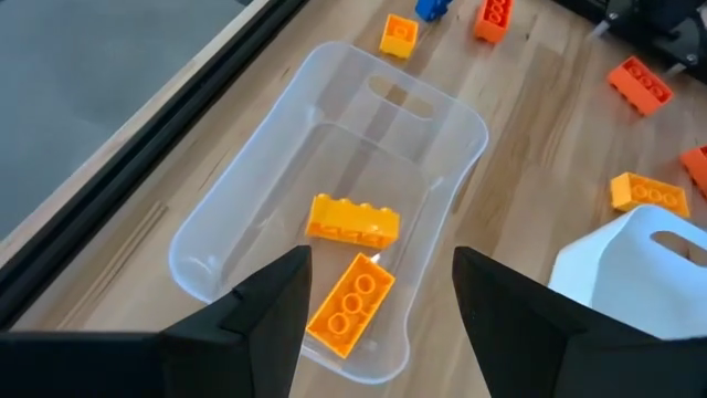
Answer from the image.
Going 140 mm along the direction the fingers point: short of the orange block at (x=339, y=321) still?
No

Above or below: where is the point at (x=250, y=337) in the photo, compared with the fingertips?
Below

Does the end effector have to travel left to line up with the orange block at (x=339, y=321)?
Yes

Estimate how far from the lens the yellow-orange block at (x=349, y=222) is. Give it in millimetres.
~259 mm

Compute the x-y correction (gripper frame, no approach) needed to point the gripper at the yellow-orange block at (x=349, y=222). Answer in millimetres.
15 mm left, 47 mm down

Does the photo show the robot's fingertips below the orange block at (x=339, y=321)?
No

